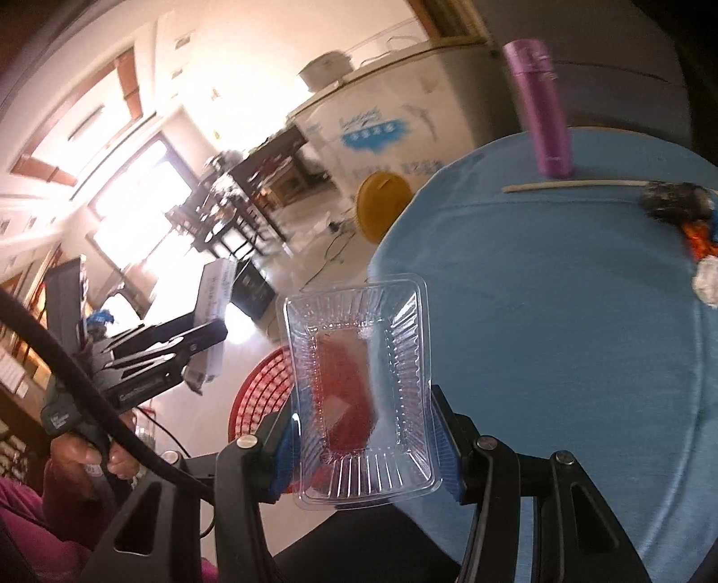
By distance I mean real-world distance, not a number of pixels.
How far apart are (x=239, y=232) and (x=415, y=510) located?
2.618 metres

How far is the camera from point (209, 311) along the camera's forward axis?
218 millimetres

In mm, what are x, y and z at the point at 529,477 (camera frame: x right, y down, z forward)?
(51, 50, 63)

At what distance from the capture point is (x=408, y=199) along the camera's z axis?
1.157 meters

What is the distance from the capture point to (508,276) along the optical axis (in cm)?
26.4

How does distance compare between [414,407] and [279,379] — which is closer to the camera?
[414,407]

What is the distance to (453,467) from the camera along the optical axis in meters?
0.074

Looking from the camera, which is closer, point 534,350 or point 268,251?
point 534,350

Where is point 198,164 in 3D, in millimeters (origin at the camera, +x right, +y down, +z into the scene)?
(-3018, -2750, 3790)

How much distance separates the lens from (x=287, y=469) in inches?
3.19

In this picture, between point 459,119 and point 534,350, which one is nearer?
point 534,350

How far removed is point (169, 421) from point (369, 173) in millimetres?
2239

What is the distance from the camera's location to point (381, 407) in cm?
13.6

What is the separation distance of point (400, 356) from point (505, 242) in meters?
0.243

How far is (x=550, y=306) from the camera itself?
21.9 cm

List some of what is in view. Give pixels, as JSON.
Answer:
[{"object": "clear plastic tray", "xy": [359, 386]}]

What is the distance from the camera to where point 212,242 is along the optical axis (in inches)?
87.53

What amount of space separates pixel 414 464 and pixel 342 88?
1.414 meters
